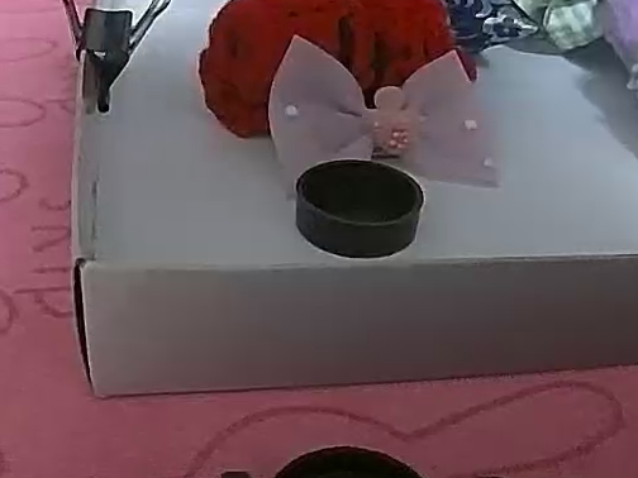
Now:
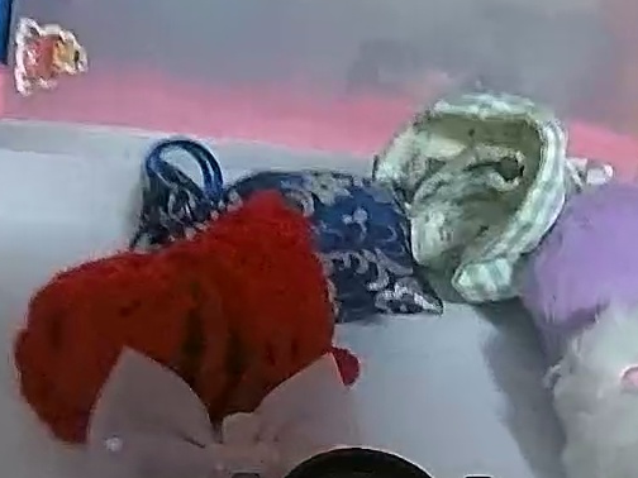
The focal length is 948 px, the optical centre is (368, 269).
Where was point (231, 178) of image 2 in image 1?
out of view
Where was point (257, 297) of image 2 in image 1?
[392, 10]
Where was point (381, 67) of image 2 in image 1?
out of view
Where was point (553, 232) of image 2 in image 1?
out of view
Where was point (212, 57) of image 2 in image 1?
out of view
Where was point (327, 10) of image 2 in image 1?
out of view
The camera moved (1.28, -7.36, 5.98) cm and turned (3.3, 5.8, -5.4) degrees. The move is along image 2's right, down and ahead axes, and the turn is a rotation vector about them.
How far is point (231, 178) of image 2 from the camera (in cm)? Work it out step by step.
Match in image 1: out of view, so can't triangulate
Depth ≈ 32.1 cm
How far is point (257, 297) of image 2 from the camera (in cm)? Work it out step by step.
Match in image 1: (392, 10)
Lens distortion: too large to triangulate
Depth ≈ 24.0 cm
